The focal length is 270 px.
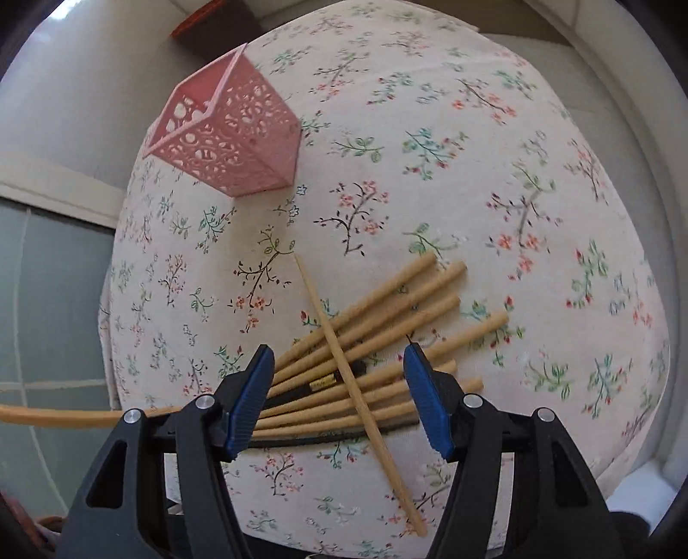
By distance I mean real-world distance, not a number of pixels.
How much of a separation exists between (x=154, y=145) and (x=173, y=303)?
178 millimetres

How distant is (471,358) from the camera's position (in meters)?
0.147

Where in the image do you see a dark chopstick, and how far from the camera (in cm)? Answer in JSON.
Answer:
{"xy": [314, 389], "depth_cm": 18.2}

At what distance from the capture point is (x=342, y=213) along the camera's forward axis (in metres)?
0.189

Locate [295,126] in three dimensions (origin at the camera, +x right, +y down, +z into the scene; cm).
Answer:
(-3.9, -13.9, 20.1)

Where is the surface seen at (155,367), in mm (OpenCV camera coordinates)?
(-224, 101, 253)

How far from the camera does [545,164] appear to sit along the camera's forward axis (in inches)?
5.39

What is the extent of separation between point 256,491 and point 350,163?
309mm

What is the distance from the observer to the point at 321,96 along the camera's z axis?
8.32 inches

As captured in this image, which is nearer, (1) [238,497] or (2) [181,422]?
(2) [181,422]

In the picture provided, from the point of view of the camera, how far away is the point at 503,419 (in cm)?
6.7

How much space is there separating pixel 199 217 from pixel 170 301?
97mm

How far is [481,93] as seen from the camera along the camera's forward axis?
15.8cm

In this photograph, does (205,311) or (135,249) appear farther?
(135,249)

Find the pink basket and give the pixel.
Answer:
(232, 138)

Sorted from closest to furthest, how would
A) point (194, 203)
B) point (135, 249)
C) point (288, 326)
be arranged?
1. point (288, 326)
2. point (194, 203)
3. point (135, 249)

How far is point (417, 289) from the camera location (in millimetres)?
163

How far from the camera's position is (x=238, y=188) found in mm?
202

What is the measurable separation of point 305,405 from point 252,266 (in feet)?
0.390
